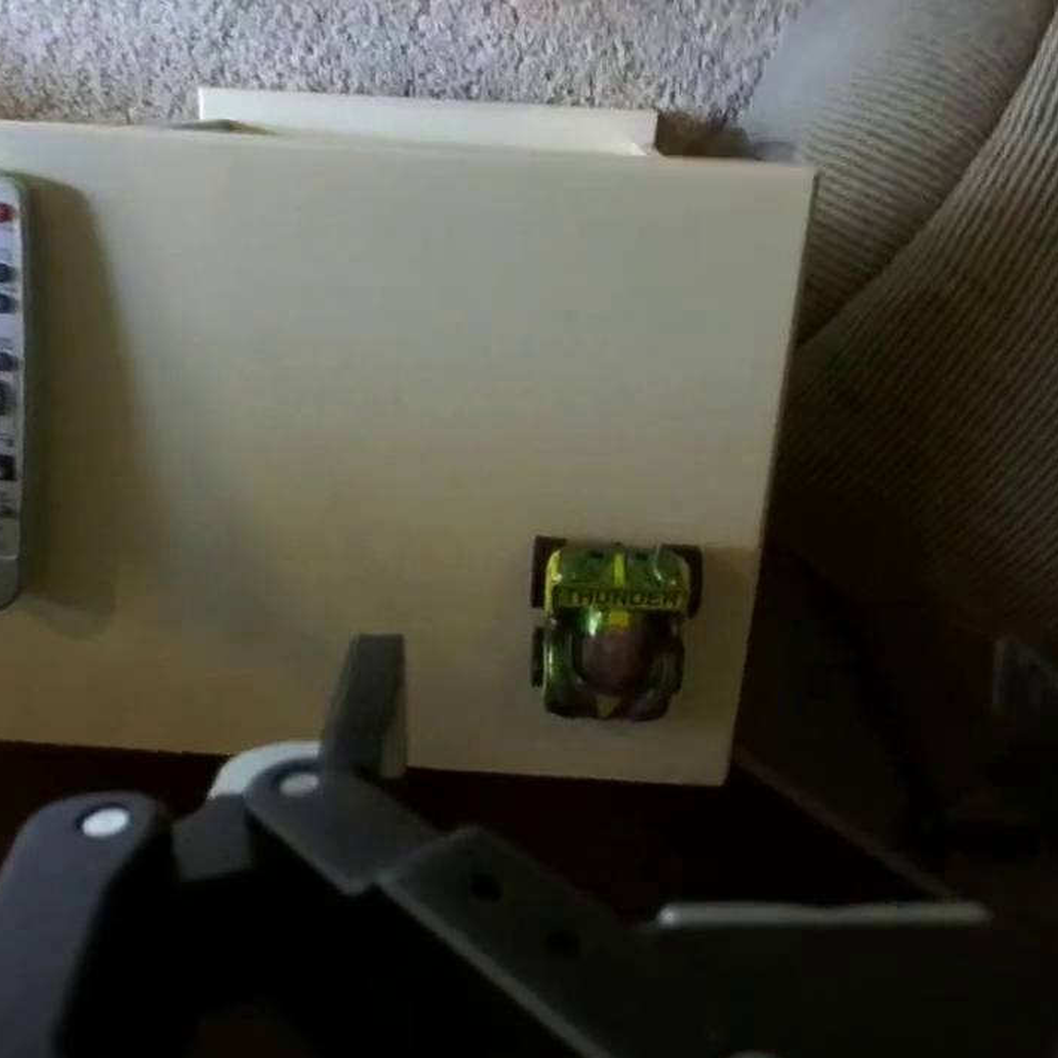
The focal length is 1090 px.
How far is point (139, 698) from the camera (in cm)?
48.3
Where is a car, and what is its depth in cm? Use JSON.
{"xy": [614, 590], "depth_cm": 42.8}
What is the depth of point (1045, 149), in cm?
45.7
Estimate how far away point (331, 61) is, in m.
1.113
